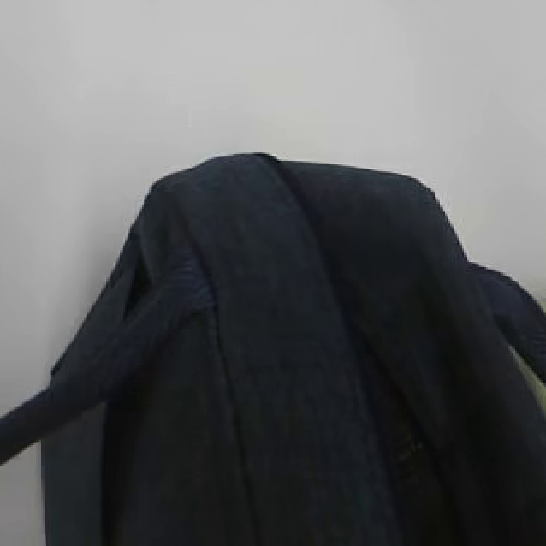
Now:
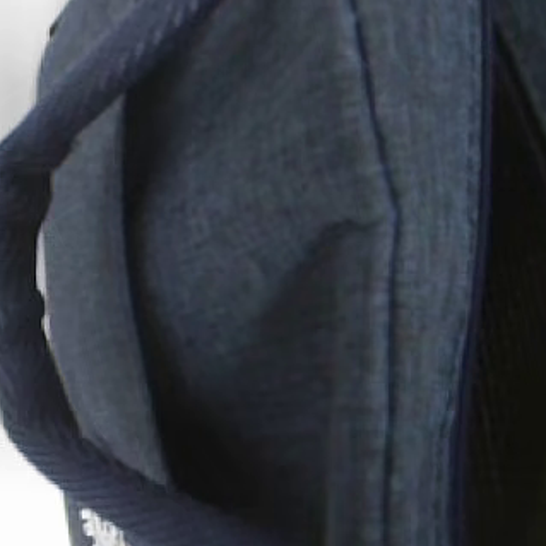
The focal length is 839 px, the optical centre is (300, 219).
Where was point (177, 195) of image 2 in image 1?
[134, 473]
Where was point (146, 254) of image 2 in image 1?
[115, 518]
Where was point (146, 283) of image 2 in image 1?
[115, 541]
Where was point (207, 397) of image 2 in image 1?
out of view
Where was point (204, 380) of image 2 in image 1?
out of view
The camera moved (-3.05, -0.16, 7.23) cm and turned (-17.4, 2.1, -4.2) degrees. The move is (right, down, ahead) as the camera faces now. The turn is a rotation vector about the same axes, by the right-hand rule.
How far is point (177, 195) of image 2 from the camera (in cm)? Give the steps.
In image 1: (134, 473)
Lens distortion: small
Corrected for the turn = (134, 473) rotated by (17.4, -2.1, 4.2) degrees = (101, 199)
Shift in x = 101 − 177 = -76 px
Pixels from centre = 101 − 300 = -199 px
Depth = (focal length × move right − pixels from centre × move ahead) ÷ shift = (839 × (-3.05) − (-199) × 7.23) ÷ (-76) = (-2558.95 − (-1438.77)) ÷ (-76) = -1120.18 ÷ (-76) = 14.7 cm
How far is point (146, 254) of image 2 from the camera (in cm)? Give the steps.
In image 1: (115, 518)
Lens distortion: small
Corrected for the turn = (115, 518) rotated by (17.4, -2.1, 4.2) degrees = (82, 239)
Shift in x = 82 − 146 = -64 px
Pixels from centre = 82 − 300 = -218 px
Depth = (focal length × move right − pixels from centre × move ahead) ÷ shift = (839 × (-3.05) − (-218) × 7.23) ÷ (-64) = (-2558.95 − (-1576.14)) ÷ (-64) = -982.81 ÷ (-64) = 15.4 cm
